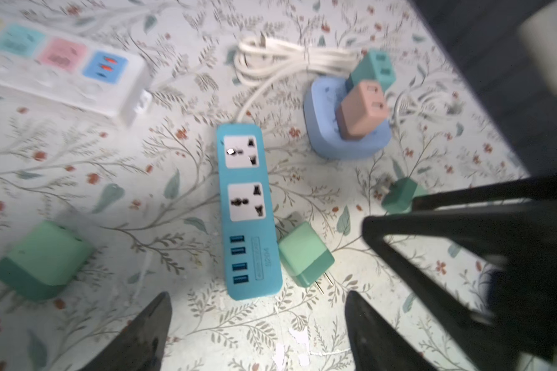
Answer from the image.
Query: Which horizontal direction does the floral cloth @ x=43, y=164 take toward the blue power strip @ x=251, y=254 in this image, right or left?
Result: right
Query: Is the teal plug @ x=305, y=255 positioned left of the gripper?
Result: no
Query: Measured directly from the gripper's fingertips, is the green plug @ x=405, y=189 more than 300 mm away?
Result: no
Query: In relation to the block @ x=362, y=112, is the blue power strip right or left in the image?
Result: left
